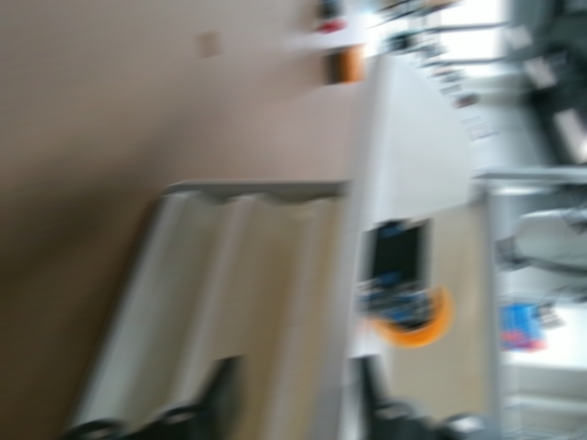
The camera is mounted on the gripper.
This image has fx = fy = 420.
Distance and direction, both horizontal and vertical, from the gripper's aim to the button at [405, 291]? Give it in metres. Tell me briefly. The offset is 0.047 m right and 0.028 m up.
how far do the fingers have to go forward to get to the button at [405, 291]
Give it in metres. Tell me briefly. Approx. 0.029 m.
